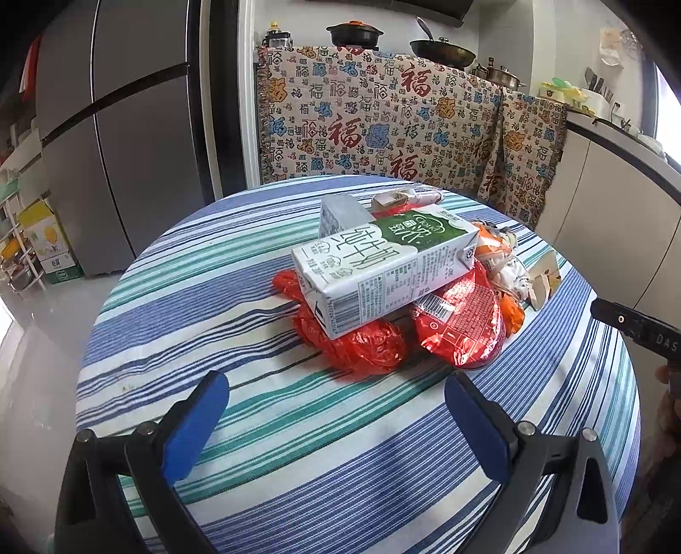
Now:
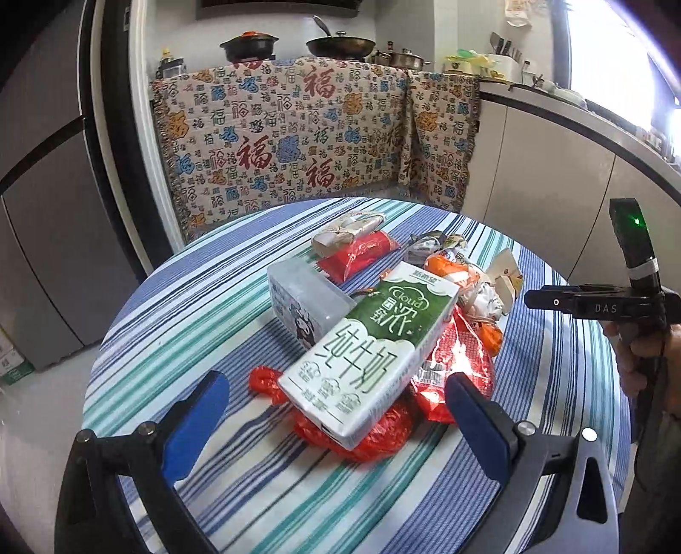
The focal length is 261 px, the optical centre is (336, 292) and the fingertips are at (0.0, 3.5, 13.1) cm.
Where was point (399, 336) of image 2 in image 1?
[407, 243]
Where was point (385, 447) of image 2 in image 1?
[369, 355]
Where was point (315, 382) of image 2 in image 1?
[322, 256]
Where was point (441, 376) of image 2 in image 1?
[447, 311]
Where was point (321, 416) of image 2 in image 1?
[314, 277]
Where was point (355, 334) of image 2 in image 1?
[370, 234]
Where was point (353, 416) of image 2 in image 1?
[340, 281]
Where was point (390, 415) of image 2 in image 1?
[384, 328]
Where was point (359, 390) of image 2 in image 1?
[355, 267]
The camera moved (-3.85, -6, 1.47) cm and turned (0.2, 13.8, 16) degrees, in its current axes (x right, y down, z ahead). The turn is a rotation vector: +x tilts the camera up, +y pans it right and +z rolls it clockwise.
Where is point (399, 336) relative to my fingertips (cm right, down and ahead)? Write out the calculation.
Match in image 1: (407, 243)
Lens distortion: small
Without the rotation = (407, 243) rotated by (-0.2, -13.8, -16) degrees = (328, 237)
Disparity in y = 237 - 336 = -99 px
Pixels from centre = 237 - 292 = -55 px
Depth = (focal length * move down - pixels from centre * move ahead) / disparity = (261 * (-6) - (-55) * 1.47) / (-99) = (-1566 - (-80.85)) / (-99) = -1485.15 / (-99) = 15.0 cm
Right of the camera = (x - centre x) * depth / focal length = (399 - 336) * 15.0 / 261 = 3.6 cm
Down from the camera = (y - centre y) * depth / focal length = (336 - 292) * 15.0 / 261 = 2.5 cm
Offset = (right, down, depth) - fingertips = (3.6, 2.5, 15.0) - (0.0, 3.5, 13.1) = (3.6, -1.0, 1.9) cm
Between the fingers? no
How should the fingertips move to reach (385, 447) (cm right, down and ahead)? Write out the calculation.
Match in image 1: (369, 355)
Lens distortion: too large to triangulate
Depth ~ 14.4 cm
Right of the camera ~ 3.2 cm
Down from the camera ~ 9.9 cm
Offset = (right, down, depth) - fingertips = (3.2, 9.9, 14.4) - (0.0, 3.5, 13.1) = (3.2, 6.4, 1.3) cm
Between the fingers? no
